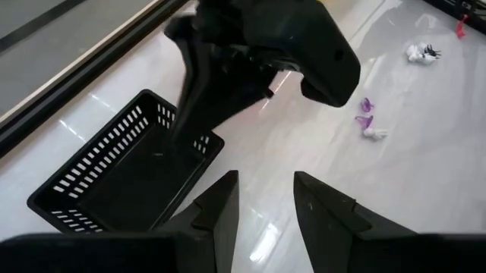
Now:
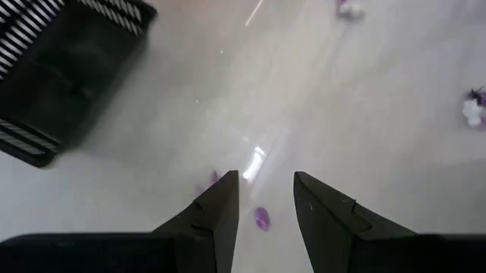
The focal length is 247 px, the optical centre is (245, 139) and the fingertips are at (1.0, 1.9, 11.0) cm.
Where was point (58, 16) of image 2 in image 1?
[142, 134]
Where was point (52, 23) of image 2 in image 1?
[137, 139]
